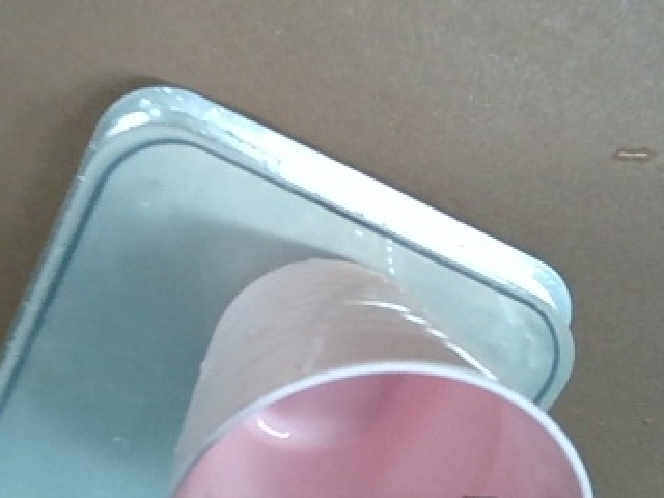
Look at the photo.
**From the camera, how far is the point at (63, 133)?**
22.6 centimeters

**How far does the point at (164, 50) lie from the point of view of this shot?**
22.1 centimeters

**Let me check the distance from the point at (167, 88) to the point at (476, 177).**
9.5 centimeters

